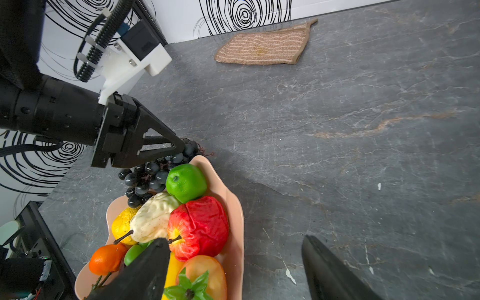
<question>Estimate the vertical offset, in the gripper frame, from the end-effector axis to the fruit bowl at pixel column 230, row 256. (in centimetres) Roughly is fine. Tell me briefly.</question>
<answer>Move the gripper 10 centimetres down.</answer>
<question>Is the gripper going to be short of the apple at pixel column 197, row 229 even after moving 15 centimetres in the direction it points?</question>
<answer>no</answer>
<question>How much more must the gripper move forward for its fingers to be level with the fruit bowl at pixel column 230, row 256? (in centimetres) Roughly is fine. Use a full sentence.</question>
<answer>To be level with the fruit bowl at pixel column 230, row 256, the gripper must still advance 6 centimetres.</answer>
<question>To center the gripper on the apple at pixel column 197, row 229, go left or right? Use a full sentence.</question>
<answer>The apple at pixel column 197, row 229 lies to the gripper's left.</answer>
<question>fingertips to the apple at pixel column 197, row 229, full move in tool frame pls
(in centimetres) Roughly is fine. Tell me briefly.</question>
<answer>You'd move 4 centimetres left, 7 centimetres down and 7 centimetres forward.</answer>
